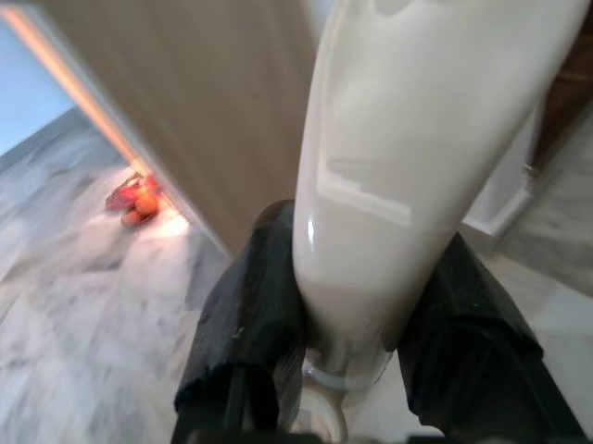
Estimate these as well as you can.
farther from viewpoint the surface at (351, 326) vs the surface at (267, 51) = surface at (267, 51)
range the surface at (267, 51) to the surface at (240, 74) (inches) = 3.2
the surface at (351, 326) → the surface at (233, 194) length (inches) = 34.9
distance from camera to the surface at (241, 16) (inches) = 30.7
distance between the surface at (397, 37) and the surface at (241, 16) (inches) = 32.0
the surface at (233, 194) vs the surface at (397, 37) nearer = surface at (397, 37)
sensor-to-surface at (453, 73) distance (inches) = 2.9
